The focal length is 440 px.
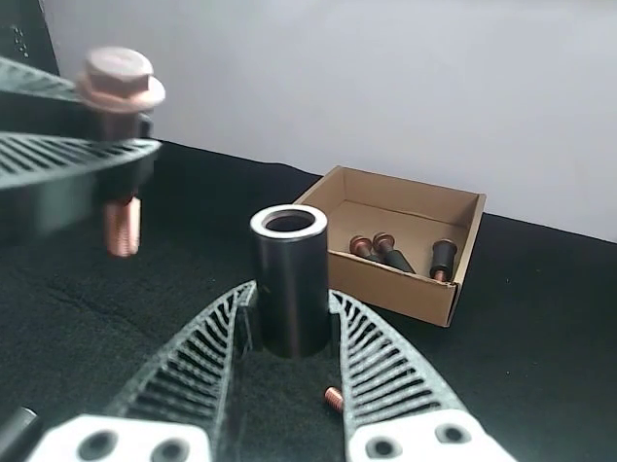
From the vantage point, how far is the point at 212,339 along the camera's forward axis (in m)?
0.10

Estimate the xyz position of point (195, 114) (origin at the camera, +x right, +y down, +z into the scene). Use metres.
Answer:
(-0.160, -0.164, 0.619)

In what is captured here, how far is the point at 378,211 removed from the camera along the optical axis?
19.04 inches

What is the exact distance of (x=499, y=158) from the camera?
1.459 ft

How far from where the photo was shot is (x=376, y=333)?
110mm

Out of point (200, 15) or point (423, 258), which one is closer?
point (423, 258)

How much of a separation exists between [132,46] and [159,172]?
0.626ft

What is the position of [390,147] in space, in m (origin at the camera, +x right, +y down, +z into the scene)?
(0.093, -0.095, 0.498)

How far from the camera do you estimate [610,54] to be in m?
0.36

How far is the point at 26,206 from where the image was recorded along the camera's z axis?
0.10 m

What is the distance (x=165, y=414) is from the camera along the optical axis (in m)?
0.08

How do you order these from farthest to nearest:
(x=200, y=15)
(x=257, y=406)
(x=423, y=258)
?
(x=200, y=15) → (x=423, y=258) → (x=257, y=406)

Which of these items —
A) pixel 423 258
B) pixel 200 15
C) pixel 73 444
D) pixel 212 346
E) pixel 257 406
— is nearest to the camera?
pixel 73 444

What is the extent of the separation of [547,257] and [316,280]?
0.37 m

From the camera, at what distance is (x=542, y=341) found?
0.32 m

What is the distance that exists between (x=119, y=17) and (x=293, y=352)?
24.88 inches

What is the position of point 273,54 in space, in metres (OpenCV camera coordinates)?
(-0.041, -0.207, 0.516)

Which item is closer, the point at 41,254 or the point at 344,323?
the point at 344,323

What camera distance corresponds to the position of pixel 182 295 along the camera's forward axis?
36.1 centimetres

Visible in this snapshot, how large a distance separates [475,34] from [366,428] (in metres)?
0.41

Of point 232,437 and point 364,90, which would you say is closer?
point 232,437

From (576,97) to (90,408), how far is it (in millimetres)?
444

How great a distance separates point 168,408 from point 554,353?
0.983ft
